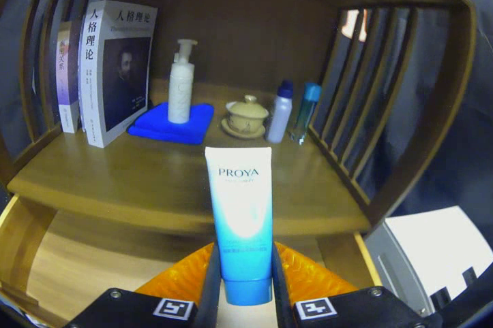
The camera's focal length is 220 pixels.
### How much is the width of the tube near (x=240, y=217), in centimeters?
around 3.5 centimeters

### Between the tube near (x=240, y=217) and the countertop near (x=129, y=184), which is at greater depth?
the countertop

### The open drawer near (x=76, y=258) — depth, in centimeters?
around 22.8 centimeters

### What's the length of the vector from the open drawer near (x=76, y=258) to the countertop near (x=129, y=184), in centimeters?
around 18.0 centimeters

